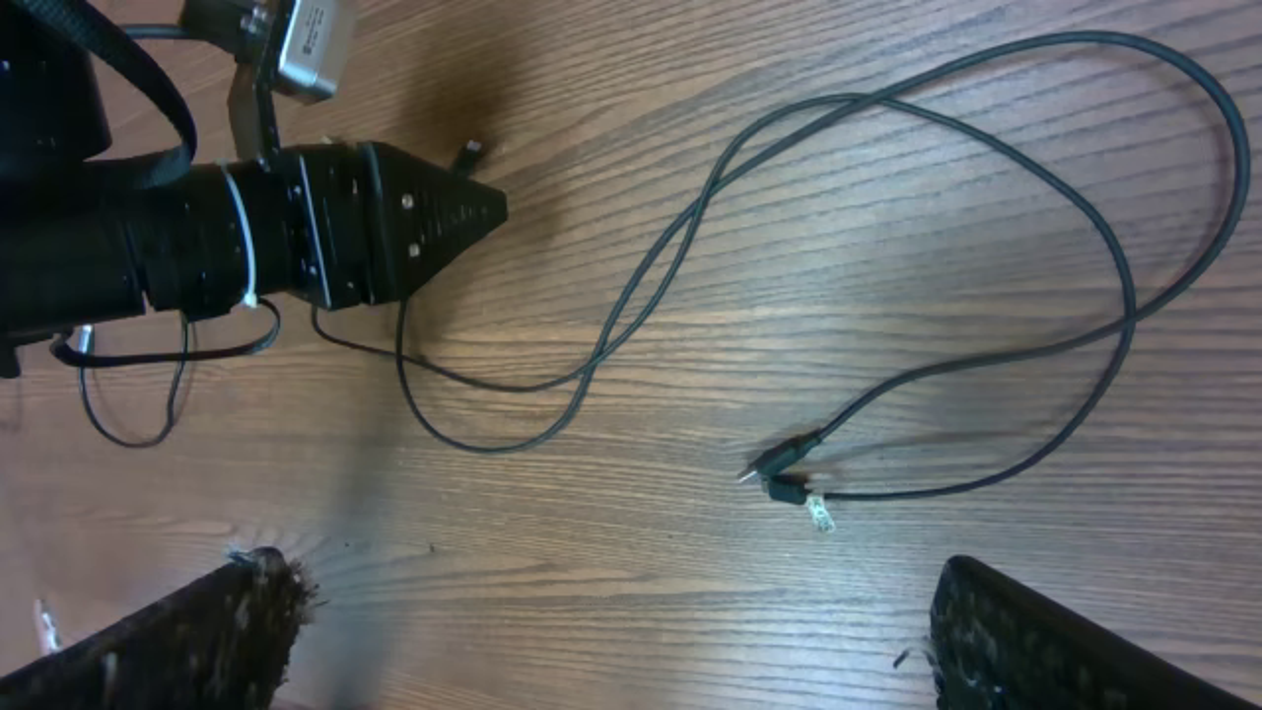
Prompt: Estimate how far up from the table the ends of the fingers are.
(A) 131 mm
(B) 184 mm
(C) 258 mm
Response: (C)

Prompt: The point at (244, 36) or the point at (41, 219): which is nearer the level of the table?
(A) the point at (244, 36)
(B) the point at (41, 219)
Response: (A)

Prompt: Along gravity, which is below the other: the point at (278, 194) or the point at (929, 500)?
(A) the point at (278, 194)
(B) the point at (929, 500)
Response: (B)

